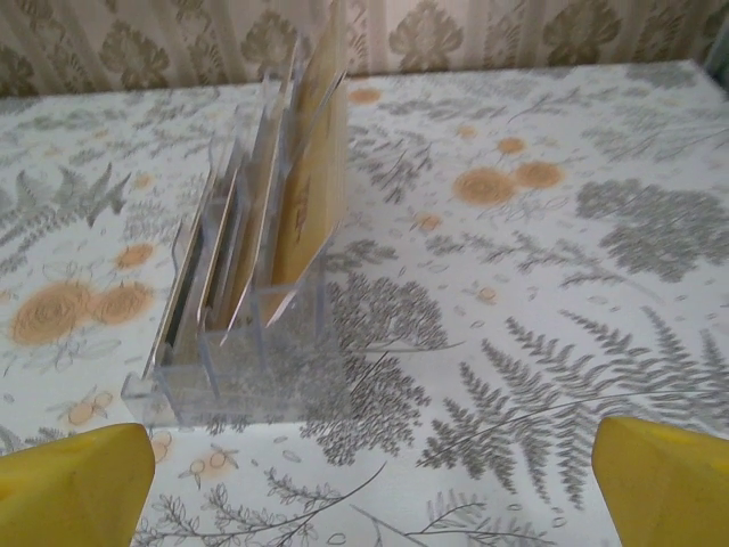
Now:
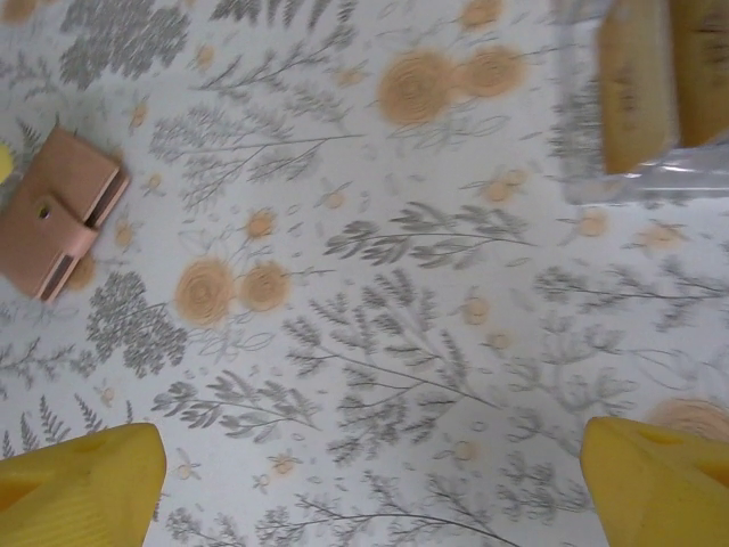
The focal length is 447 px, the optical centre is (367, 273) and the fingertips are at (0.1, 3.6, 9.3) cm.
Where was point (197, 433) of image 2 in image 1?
out of view
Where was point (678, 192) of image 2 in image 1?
[240, 416]
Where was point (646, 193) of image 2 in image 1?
[213, 416]
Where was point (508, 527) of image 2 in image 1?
out of view
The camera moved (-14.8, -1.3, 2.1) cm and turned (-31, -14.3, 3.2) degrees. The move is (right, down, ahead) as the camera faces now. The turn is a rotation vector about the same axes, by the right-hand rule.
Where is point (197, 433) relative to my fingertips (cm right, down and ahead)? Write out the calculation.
Match in image 1: out of view, so can't triangulate
Depth ≈ 25.6 cm
Right of the camera ≈ -9.8 cm
Down from the camera ≈ 9.3 cm
From the fingertips = (right, down, depth) - fingertips = (-9.8, 9.3, 25.6) - (0.1, 3.6, 9.3) = (-9.9, 5.7, 16.3) cm
Is that point where the fingertips would close? no
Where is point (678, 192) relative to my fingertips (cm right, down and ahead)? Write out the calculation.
Match in image 1: (240, 416)
Lens distortion: small
Without the rotation = (240, 416) rotated by (31, 14.3, -3.2) degrees = (360, 169)
Parallax in x = 360 - 678 = -318 px
Pixels from centre = 360 - 367 = -7 px
Depth = (focal length * move right - pixels from centre * move ahead) / parallax = (447 * (-14.8) - (-7) * 2.1) / (-318) = (-6615.6 - (-14.7)) / (-318) = -6600.9 / (-318) = 20.8 cm
Right of the camera ≈ 14.7 cm
Down from the camera ≈ -3.8 cm
From the fingertips = (right, down, depth) - fingertips = (14.7, -3.8, 20.8) - (0.1, 3.6, 9.3) = (14.6, -7.4, 11.5) cm
Is that point where the fingertips would close? no
